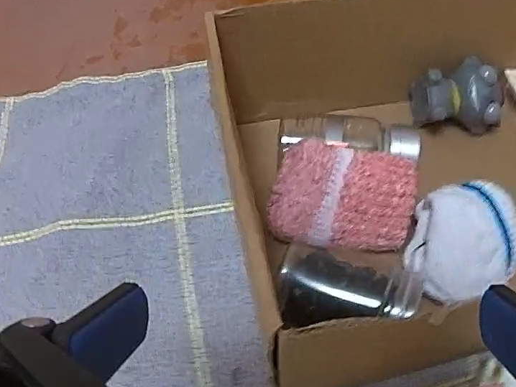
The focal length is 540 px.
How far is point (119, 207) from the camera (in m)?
0.344
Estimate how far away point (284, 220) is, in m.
0.314
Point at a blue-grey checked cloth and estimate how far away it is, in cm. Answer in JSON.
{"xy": [19, 207], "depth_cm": 33.8}
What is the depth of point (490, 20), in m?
0.380
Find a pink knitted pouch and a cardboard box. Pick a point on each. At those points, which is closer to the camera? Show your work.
Pink knitted pouch: at (334, 194), depth ≈ 30.9 cm
Cardboard box: at (314, 54), depth ≈ 36.5 cm
Comparison: 30.9 < 36.5
Closer: pink knitted pouch
